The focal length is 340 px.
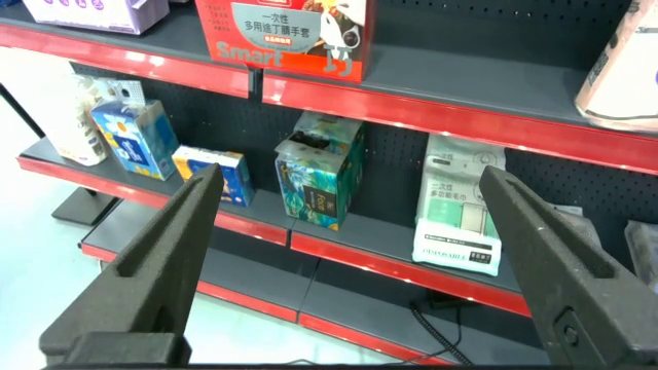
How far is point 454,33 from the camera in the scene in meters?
0.558

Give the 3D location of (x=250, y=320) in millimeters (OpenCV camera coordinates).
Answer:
(-260, 428, 1095)

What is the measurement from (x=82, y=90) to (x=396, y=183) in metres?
0.784

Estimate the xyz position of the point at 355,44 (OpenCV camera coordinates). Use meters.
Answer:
(0.032, -0.181, 0.419)

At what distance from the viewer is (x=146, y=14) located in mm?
539

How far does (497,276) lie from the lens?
0.675m

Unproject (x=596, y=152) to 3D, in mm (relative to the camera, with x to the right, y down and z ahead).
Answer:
(318, -44, 397)

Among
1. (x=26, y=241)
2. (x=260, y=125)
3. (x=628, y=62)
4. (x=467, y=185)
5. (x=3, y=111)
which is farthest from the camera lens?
(x=3, y=111)

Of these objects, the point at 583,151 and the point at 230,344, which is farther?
the point at 230,344

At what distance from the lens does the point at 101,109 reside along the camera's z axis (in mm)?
744

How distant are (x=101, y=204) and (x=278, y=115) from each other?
94.6cm

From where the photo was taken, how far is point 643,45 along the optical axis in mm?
331

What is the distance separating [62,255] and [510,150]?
1.494 meters

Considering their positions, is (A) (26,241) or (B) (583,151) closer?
(B) (583,151)

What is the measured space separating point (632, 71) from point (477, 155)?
0.374 m

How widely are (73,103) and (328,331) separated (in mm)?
882

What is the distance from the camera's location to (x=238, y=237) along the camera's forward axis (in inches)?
43.68

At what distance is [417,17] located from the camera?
60.3cm

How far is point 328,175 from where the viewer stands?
2.055ft

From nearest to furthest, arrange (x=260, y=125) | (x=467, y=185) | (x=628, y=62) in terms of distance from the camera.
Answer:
(x=628, y=62) → (x=467, y=185) → (x=260, y=125)

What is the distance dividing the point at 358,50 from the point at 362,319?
758 millimetres

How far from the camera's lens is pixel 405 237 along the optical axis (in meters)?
0.737

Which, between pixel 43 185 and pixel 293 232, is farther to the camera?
pixel 43 185
